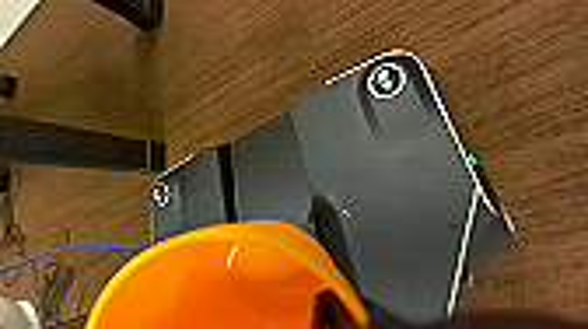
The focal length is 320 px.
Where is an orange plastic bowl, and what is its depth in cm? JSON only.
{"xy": [253, 295], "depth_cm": 16.3}
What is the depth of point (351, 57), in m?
0.748
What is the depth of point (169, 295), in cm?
14.0
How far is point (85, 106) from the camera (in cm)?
127.4
